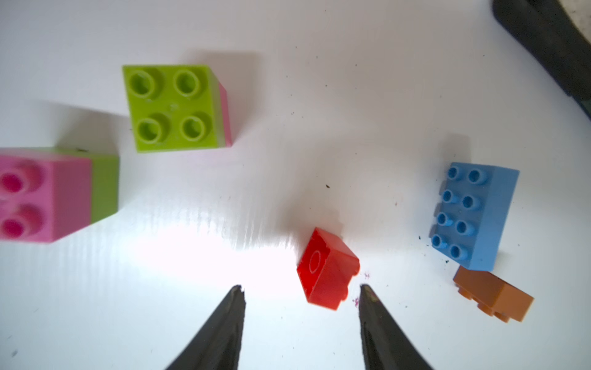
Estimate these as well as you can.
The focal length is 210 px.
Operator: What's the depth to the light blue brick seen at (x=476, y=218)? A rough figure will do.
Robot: The light blue brick seen at (x=476, y=218) sits about 14 centimeters away.
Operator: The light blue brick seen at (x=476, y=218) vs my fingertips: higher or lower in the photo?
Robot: In the photo, the light blue brick seen at (x=476, y=218) appears higher than the fingertips.
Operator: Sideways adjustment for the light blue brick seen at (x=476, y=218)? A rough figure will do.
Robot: Estimate: 12 centimeters right.
